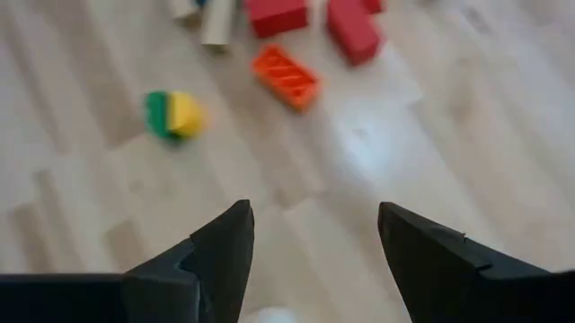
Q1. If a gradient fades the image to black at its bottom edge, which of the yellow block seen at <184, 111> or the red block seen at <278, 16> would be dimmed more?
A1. the yellow block

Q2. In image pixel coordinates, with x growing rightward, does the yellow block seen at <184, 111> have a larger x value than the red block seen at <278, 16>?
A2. no

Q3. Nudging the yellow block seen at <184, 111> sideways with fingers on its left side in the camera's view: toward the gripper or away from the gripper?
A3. toward the gripper

